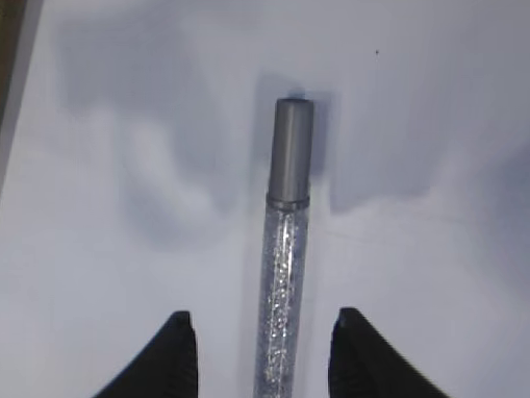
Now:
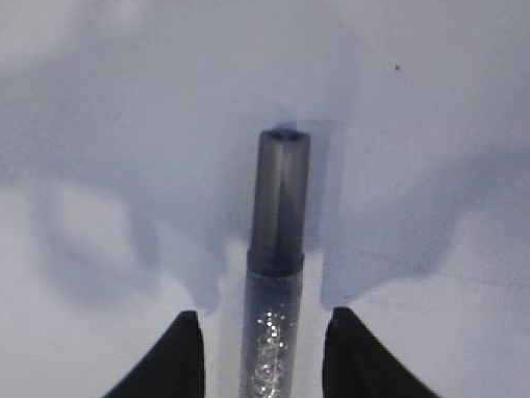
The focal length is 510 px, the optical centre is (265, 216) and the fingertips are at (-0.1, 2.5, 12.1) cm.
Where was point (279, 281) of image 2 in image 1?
[290, 216]
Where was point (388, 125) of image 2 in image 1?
[373, 96]
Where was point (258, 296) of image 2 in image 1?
[274, 228]
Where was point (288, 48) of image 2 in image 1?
[299, 34]
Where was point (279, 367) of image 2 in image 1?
[291, 288]
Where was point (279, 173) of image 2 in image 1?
[291, 128]
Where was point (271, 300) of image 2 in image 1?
[284, 230]
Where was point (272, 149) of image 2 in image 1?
[285, 109]
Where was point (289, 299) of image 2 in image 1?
[299, 230]
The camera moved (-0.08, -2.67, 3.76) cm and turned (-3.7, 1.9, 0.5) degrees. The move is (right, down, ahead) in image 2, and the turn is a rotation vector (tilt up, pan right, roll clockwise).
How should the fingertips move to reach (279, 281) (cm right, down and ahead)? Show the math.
Match in image 1: (290, 216)
Lens distortion: small
Without the rotation = (290, 216) rotated by (3.7, -1.9, -0.5) degrees = (273, 183)
Parallax in y = 183 - 281 = -98 px
Pixels from centre = 183 - 216 = -33 px
Depth = (focal length * move down - pixels from centre * move ahead) / parallax = (510 * (-2.67) - (-33) * 3.76) / (-98) = (-1361.7 - (-124.08)) / (-98) = -1237.62 / (-98) = 12.6 cm
Right of the camera = (x - centre x) * depth / focal length = (279 - 265) * 12.6 / 510 = 0.3 cm
Down from the camera = (y - centre y) * depth / focal length = (281 - 216) * 12.6 / 510 = 1.6 cm
From the fingertips = (right, down, depth) - fingertips = (0.3, 1.6, 12.6) - (-0.1, 2.5, 12.1) = (0.4, -0.9, 0.5) cm
Between the fingers? maybe
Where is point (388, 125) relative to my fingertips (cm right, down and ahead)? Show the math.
Match in image 1: (373, 96)
Lens distortion: small
Without the rotation = (373, 96) rotated by (3.7, -1.9, -0.5) degrees = (356, 61)
Parallax in y = 61 - 125 = -64 px
Pixels from centre = 61 - 216 = -155 px
Depth = (focal length * move down - pixels from centre * move ahead) / parallax = (510 * (-2.67) - (-155) * 3.76) / (-64) = (-1361.7 - (-582.8)) / (-64) = -778.9 / (-64) = 12.2 cm
Right of the camera = (x - centre x) * depth / focal length = (388 - 265) * 12.2 / 510 = 2.9 cm
Down from the camera = (y - centre y) * depth / focal length = (125 - 216) * 12.2 / 510 = -2.2 cm
From the fingertips = (right, down, depth) - fingertips = (2.9, -2.2, 12.2) - (-0.1, 2.5, 12.1) = (3.0, -4.7, 0.1) cm
Between the fingers? no
